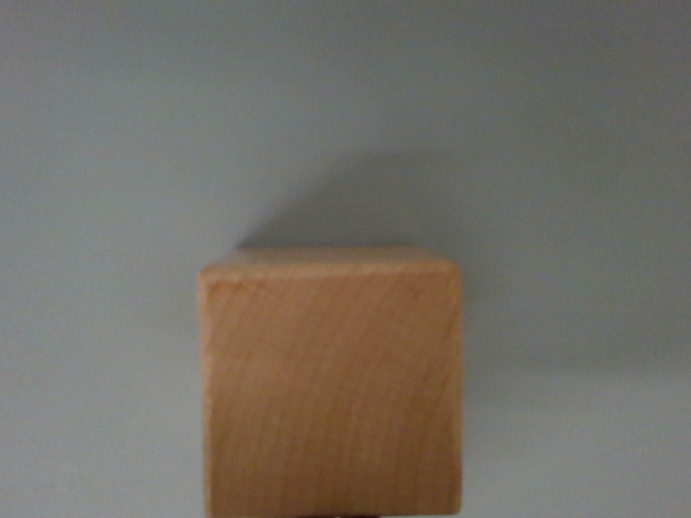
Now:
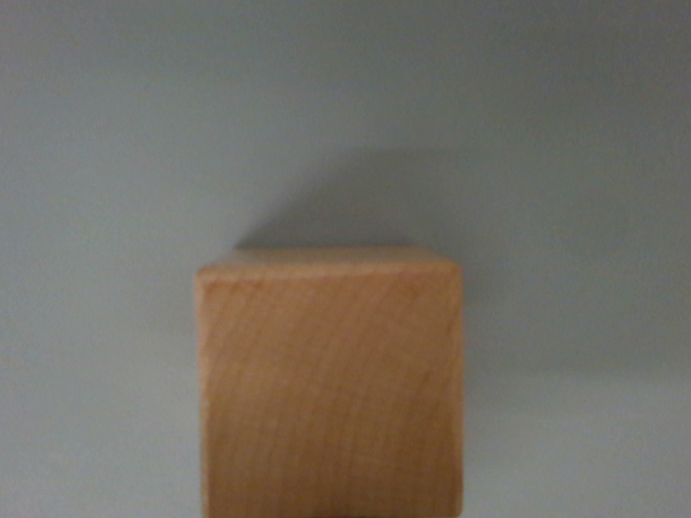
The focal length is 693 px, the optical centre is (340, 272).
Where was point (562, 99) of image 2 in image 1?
[562, 11]
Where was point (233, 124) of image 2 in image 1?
[235, 35]
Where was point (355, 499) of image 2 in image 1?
moved
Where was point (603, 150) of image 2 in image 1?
[603, 63]
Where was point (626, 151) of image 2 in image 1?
[625, 64]
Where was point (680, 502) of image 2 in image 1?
[679, 418]
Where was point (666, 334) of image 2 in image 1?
[665, 248]
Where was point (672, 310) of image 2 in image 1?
[671, 224]
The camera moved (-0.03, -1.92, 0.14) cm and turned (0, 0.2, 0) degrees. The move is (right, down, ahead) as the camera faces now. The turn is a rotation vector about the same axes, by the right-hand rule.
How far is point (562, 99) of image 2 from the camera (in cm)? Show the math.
Same point in image 1: (562, 11)
Lens distortion: small
Corrected for the turn = (562, 11) rotated by (0, -0.2, 0) degrees = (559, 11)
Shift in y = 11 - 99 = -88 px
Pixels from centre = 11 - 272 = -261 px
Depth = (focal length · move down - pixels from centre · move ahead) / shift = (693 · (-1.92) - (-261) · 0.14) / (-88) = (-1330.56 - (-36.54)) / (-88) = -1294.02 / (-88) = 14.7 cm
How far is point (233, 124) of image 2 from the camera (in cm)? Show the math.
Same point in image 1: (235, 35)
Lens distortion: small
Corrected for the turn = (235, 35) rotated by (0, -0.2, 0) degrees = (233, 35)
Shift in y = 35 - 124 = -89 px
Pixels from centre = 35 - 272 = -237 px
Depth = (focal length · move down - pixels from centre · move ahead) / shift = (693 · (-1.92) - (-237) · 0.14) / (-89) = (-1330.56 - (-33.18)) / (-89) = -1297.38 / (-89) = 14.6 cm
